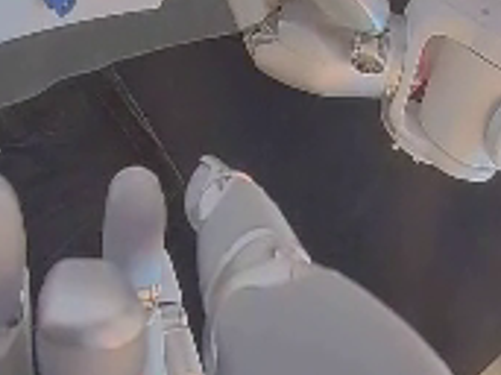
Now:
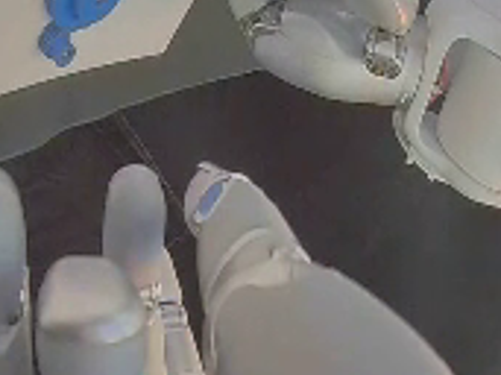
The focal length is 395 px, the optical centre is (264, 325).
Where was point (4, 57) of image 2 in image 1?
[8, 4]
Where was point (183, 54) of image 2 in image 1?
[177, 9]
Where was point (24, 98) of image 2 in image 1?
[25, 46]
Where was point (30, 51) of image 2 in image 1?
[33, 0]
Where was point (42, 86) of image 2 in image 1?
[43, 34]
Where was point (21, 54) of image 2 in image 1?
[25, 2]
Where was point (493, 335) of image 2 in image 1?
[478, 303]
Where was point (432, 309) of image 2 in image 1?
[418, 273]
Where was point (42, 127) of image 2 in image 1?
[40, 75]
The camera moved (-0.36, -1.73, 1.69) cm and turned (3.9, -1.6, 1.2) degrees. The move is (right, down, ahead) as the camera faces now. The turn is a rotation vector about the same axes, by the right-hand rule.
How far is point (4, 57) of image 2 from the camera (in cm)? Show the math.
Match in image 1: (8, 4)
Lens distortion: too large to triangulate
Depth by eye ≈ 20.4 cm
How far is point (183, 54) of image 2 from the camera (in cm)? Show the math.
Match in image 1: (177, 9)
Lens distortion: too large to triangulate
Depth by eye ≈ 41.5 cm
